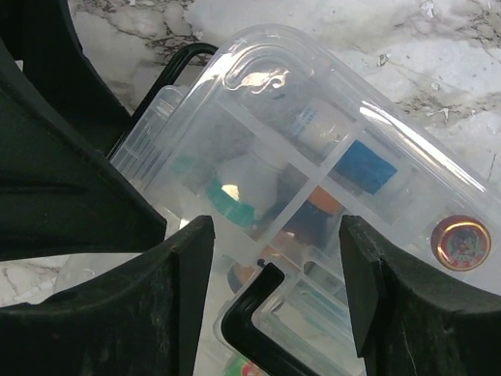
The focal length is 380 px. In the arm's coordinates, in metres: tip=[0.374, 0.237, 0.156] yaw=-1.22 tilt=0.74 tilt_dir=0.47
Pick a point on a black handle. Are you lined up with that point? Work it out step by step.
Black handle: pixel (239, 331)
Going straight down, the gripper lands at: (279, 217)
Error right in the picture ~ -0.017 m
Error up in the picture ~ -0.050 m
Picture right, in the arm's axes = (cos(yaw), sin(yaw)) = (cos(-1.22), sin(-1.22)) = (0.344, -0.939)
Picture up, in the arm's axes = (-sin(yaw), cos(yaw)) = (0.939, 0.344)
Move = error right * picture right + error up * picture up = -0.017 * (0.344, -0.939) + (-0.050) * (0.939, 0.344) = (-0.053, -0.001) m
New position = tip + move = (0.374, 0.237) + (-0.053, -0.001) = (0.321, 0.236) m
Distance to move = sqrt((-0.053)**2 + (-0.001)**2) = 0.053 m
Lined up (within 0.02 m)? 0.053 >= 0.02, so no
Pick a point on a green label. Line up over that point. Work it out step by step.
Green label: pixel (241, 374)
Going straight down, the gripper lands at: (279, 217)
Error right in the picture ~ -0.020 m
Error up in the picture ~ -0.079 m
Picture right, in the arm's axes = (cos(yaw), sin(yaw)) = (cos(-1.22), sin(-1.22)) = (0.344, -0.939)
Picture up, in the arm's axes = (-sin(yaw), cos(yaw)) = (0.939, 0.344)
Move = error right * picture right + error up * picture up = -0.020 * (0.344, -0.939) + (-0.079) * (0.939, 0.344) = (-0.081, -0.008) m
New position = tip + move = (0.374, 0.237) + (-0.081, -0.008) = (0.293, 0.229) m
Distance to move = sqrt((-0.081)**2 + (-0.008)**2) = 0.081 m
Lined up before the move (within 0.02 m)? 0.081 >= 0.02, so no
